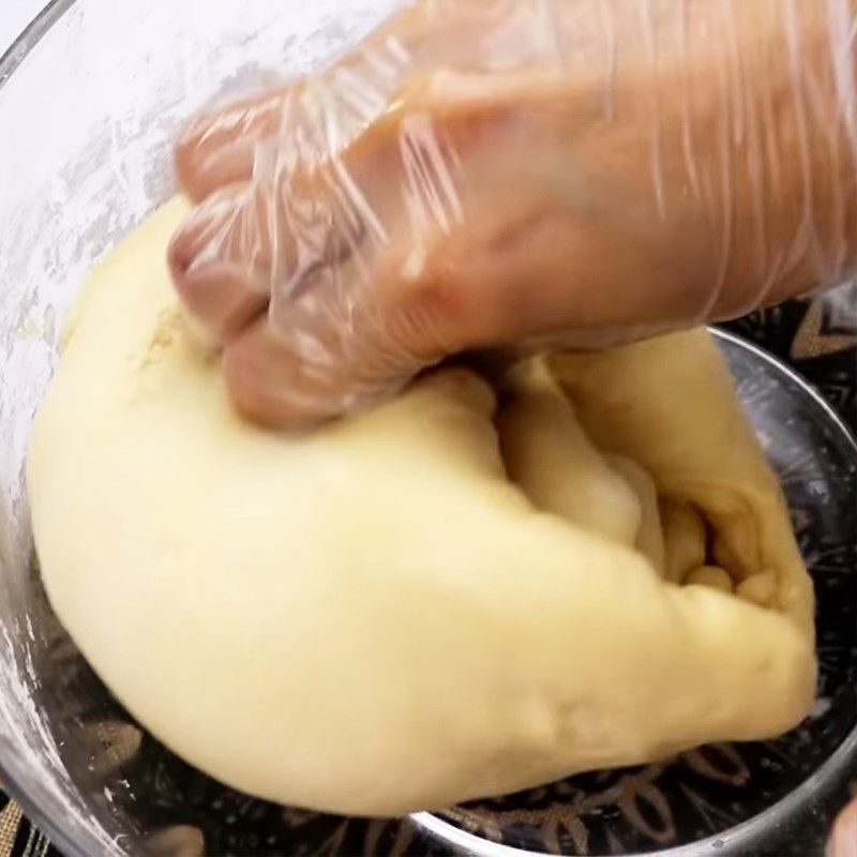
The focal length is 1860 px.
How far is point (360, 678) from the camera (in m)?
0.493
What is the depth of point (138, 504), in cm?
51.0
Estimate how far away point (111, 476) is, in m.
0.516
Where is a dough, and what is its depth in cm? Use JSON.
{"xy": [415, 560], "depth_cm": 48.9}
